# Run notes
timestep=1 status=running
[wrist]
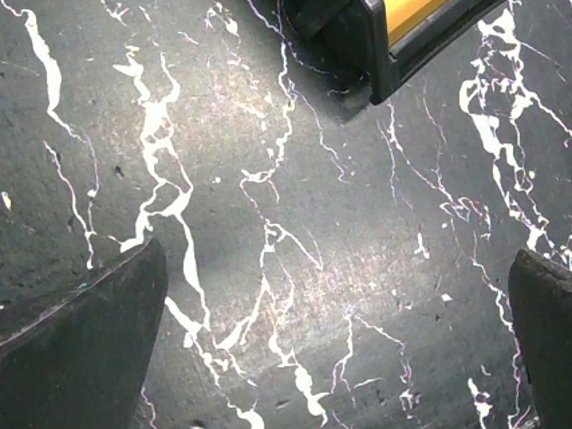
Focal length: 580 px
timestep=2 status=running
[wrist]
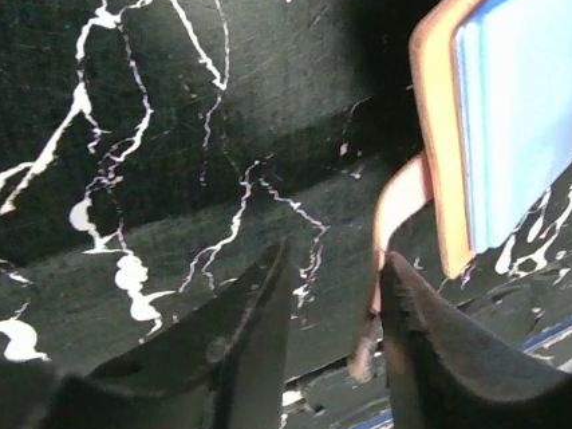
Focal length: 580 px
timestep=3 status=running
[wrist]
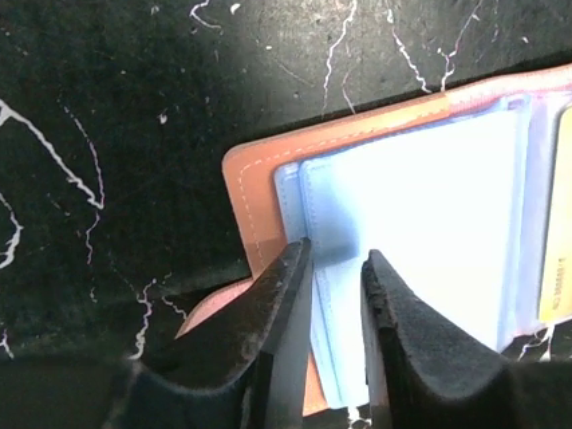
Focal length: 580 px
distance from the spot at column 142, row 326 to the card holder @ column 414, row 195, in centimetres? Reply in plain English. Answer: Measured in 3D, the distance from the spot at column 142, row 326 to the card holder @ column 414, row 195 is 8.3 cm.
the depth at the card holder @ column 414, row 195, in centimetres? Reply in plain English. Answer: The camera depth at the card holder @ column 414, row 195 is 15.7 cm.
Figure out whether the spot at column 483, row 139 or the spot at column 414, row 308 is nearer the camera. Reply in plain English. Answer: Between the spot at column 414, row 308 and the spot at column 483, row 139, the one that comes first in depth is the spot at column 414, row 308.
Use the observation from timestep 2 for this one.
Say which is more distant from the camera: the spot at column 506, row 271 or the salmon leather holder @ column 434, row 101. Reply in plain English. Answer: Comparing the spot at column 506, row 271 with the salmon leather holder @ column 434, row 101, the object at greater depth is the spot at column 506, row 271.
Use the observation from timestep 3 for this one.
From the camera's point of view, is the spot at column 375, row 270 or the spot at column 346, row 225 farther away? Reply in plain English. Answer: Of the spot at column 346, row 225 and the spot at column 375, row 270, the one sitting further away is the spot at column 346, row 225.
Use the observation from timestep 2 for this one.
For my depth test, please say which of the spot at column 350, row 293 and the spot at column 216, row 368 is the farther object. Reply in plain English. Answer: Measured from the camera, the farther of the spot at column 350, row 293 and the spot at column 216, row 368 is the spot at column 350, row 293.
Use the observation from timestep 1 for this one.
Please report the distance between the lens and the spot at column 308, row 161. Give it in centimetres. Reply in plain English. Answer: The photo places the spot at column 308, row 161 at a depth of 32.0 cm.
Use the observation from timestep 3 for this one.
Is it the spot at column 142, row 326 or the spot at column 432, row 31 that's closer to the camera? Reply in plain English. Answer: Of the two, the spot at column 142, row 326 and the spot at column 432, row 31, the one nearest the camera is the spot at column 432, row 31.
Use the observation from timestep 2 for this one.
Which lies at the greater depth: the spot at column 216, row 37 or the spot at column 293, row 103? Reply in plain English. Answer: Between the spot at column 216, row 37 and the spot at column 293, row 103, the more distant from the lens is the spot at column 293, row 103.
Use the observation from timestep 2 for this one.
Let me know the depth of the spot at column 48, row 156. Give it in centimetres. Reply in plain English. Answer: From where the picture was taken, the spot at column 48, row 156 is about 13.5 cm away.
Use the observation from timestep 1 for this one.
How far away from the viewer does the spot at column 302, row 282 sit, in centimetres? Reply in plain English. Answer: The spot at column 302, row 282 lies at roughly 31.9 cm from the camera.
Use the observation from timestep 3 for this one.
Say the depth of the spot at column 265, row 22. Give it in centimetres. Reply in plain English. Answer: The distance between the lens and the spot at column 265, row 22 is 12.4 cm.
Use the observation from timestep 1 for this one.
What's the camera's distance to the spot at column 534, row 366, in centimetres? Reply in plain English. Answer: From the lens, the spot at column 534, row 366 is about 12.6 cm away.
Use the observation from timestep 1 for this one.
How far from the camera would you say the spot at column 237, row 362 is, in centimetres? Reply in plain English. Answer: Looking through the camera, the spot at column 237, row 362 is about 31.1 cm away.
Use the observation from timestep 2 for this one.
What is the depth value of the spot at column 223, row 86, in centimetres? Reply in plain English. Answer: The spot at column 223, row 86 appears at a camera distance of 14.2 cm.
